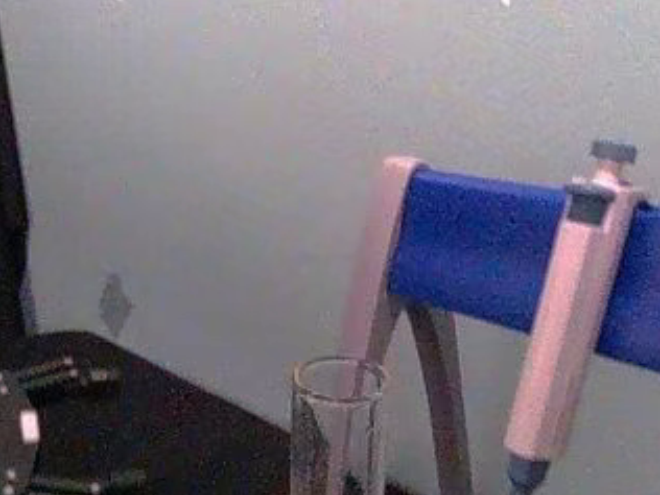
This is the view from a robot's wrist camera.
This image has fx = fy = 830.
Of the surface at (x=5, y=134) and the surface at (x=320, y=122), which lies nearer to the camera? Reply in plain English.
Answer: Closer: the surface at (x=320, y=122)
Assess if the surface at (x=487, y=262) is at a larger distance from the camera than the surface at (x=448, y=360).
Answer: no
What is the depth value of the surface at (x=590, y=57) (mm)? Reply in plain English.
Answer: Estimated at 477 millimetres.
Which is the closer of the two, the surface at (x=531, y=268) or the surface at (x=550, y=147)? Reply in plain English.
Answer: That's the surface at (x=531, y=268).
